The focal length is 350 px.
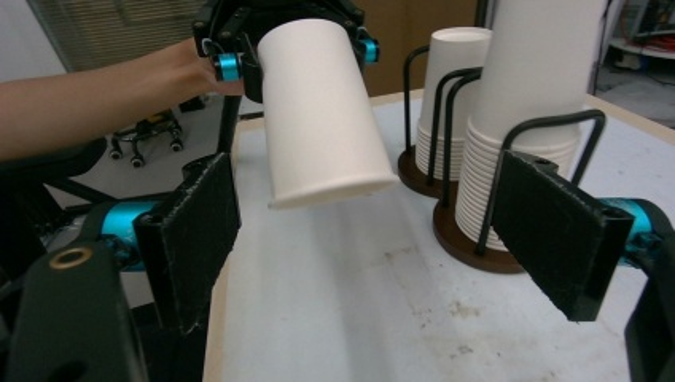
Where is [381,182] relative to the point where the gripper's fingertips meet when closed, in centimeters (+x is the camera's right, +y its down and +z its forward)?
(1.1, -1.0, 4.5)

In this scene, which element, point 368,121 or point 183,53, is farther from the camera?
point 183,53

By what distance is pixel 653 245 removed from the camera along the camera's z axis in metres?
0.07

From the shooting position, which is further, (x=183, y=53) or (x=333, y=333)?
(x=183, y=53)

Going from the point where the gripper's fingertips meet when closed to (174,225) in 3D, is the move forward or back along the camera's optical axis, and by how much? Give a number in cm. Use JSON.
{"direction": "back", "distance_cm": 4.2}

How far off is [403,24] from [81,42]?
2.19 metres

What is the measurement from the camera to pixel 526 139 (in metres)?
0.22

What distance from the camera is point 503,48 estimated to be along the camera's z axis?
0.21 m

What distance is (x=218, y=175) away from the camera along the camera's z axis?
0.309ft

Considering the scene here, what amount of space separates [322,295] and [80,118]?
0.29m

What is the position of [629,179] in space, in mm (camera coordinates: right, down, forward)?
(298, -12, 350)

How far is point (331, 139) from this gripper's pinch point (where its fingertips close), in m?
0.05

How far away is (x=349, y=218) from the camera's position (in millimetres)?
347

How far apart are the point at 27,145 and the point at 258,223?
24.3 cm

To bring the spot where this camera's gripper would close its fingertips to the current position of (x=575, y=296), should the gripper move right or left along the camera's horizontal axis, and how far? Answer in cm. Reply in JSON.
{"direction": "right", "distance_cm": 4.1}

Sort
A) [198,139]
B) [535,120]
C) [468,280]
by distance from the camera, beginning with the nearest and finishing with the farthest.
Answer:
[535,120] < [468,280] < [198,139]

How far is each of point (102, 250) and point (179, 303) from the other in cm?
1.8

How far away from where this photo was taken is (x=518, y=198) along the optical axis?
0.09 meters

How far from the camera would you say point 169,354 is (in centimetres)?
37.4

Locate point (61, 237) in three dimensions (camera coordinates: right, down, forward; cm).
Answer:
(-107.3, 18.4, 133.5)

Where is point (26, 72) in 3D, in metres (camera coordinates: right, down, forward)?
(-1.978, -0.752, 2.189)

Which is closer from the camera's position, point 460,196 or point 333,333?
point 333,333

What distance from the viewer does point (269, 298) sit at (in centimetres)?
27.8

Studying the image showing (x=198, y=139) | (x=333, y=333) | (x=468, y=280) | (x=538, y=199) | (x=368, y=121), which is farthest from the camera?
(x=198, y=139)

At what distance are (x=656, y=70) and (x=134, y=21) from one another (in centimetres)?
361.9

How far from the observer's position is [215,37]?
21.5 cm

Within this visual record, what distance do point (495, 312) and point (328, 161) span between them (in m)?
0.18
